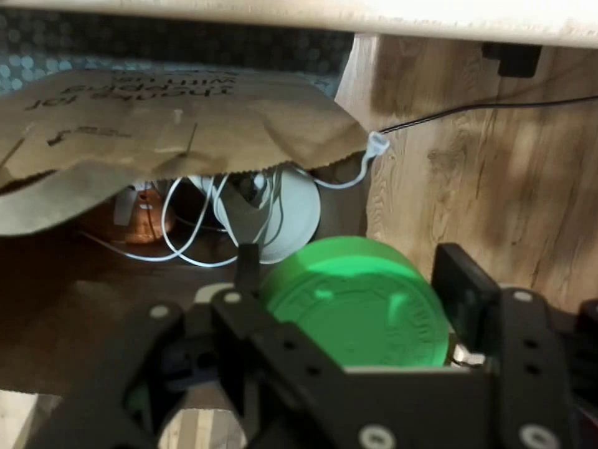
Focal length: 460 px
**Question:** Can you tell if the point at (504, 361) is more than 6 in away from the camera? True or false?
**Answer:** false

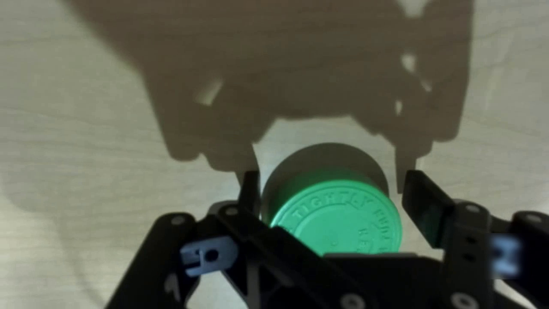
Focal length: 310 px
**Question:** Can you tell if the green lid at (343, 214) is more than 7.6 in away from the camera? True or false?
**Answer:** false

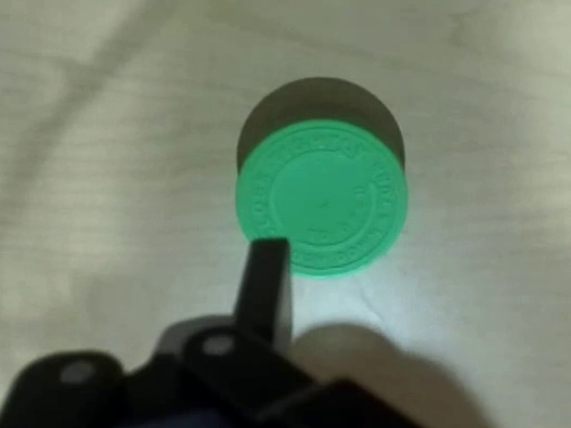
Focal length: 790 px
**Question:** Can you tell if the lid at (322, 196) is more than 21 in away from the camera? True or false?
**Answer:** false

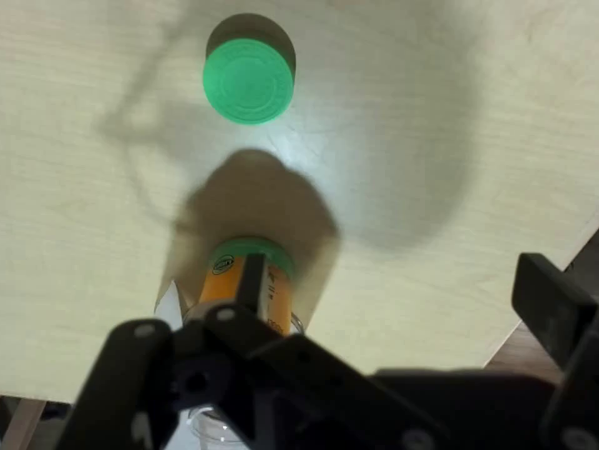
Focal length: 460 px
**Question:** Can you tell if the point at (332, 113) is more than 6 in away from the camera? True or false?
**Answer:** true

